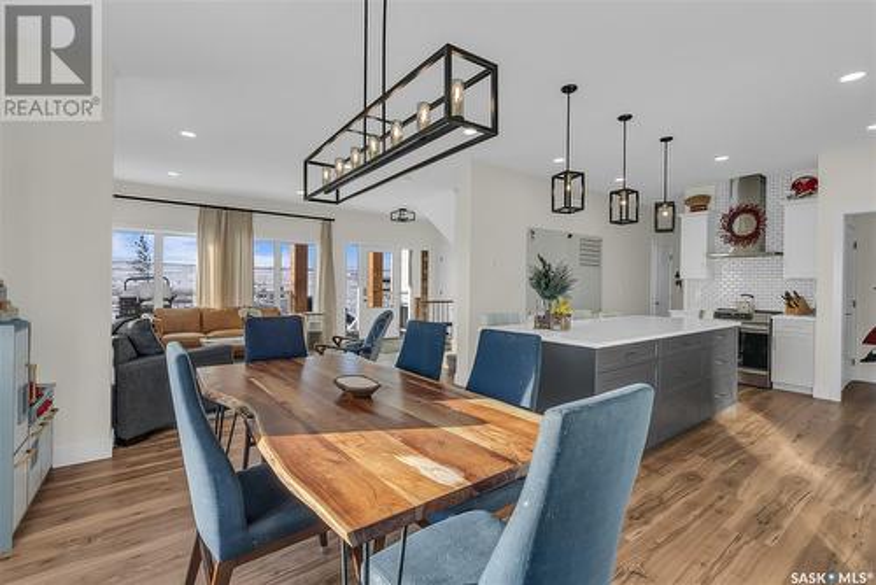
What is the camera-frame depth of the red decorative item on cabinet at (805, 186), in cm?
519.5
